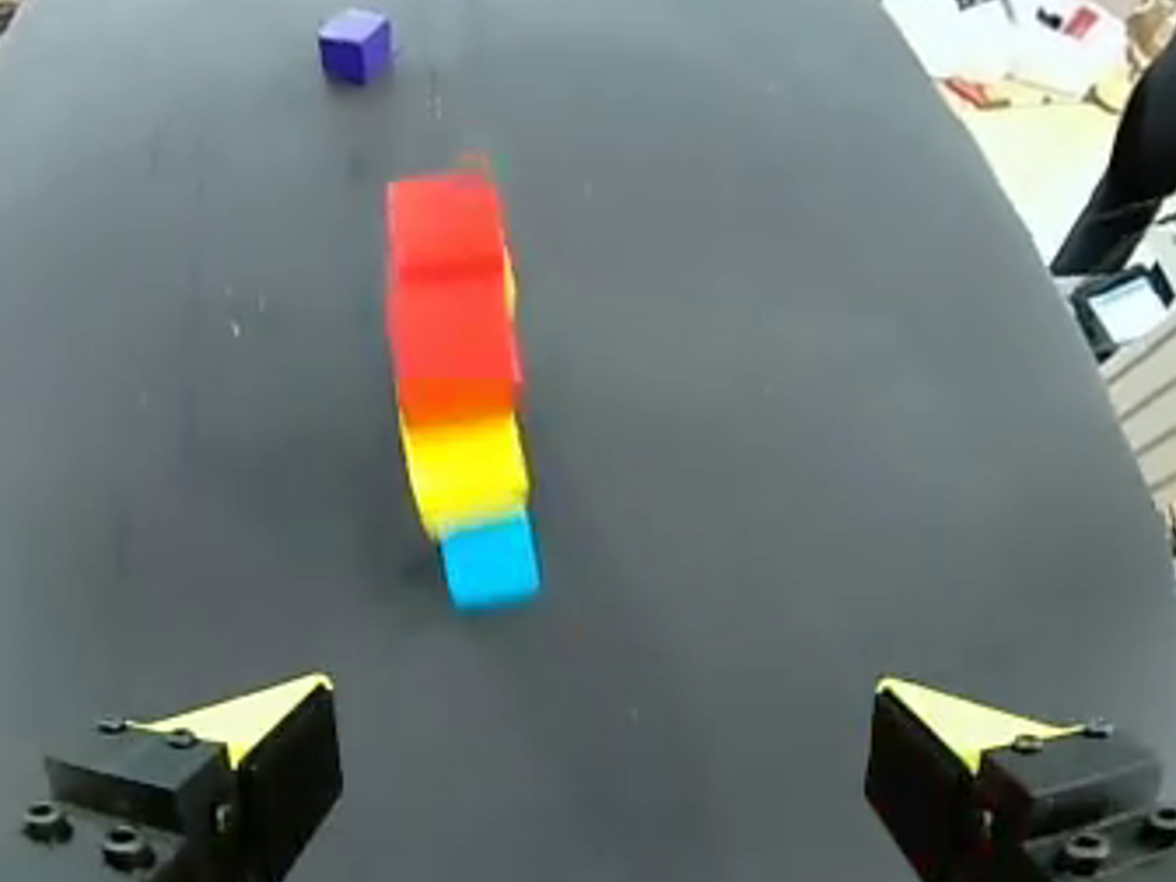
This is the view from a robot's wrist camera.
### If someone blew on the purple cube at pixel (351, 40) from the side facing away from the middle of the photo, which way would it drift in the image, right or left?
Right.

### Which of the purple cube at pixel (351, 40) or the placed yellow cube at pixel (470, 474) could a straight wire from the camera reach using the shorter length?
The placed yellow cube.

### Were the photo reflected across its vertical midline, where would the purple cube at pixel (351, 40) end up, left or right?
Right.

